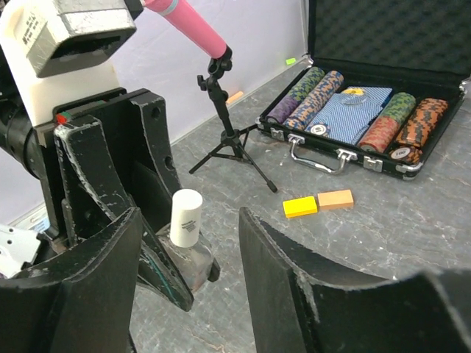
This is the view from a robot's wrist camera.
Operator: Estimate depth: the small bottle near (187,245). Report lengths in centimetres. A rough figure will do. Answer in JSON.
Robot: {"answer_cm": 18}
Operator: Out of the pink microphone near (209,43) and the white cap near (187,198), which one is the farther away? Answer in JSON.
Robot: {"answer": "pink microphone"}
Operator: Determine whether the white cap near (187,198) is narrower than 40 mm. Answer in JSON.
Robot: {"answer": true}
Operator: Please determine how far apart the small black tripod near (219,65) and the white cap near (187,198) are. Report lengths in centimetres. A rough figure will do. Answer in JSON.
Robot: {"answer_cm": 39}
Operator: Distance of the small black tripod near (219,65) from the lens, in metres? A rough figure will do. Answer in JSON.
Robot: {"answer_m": 0.50}
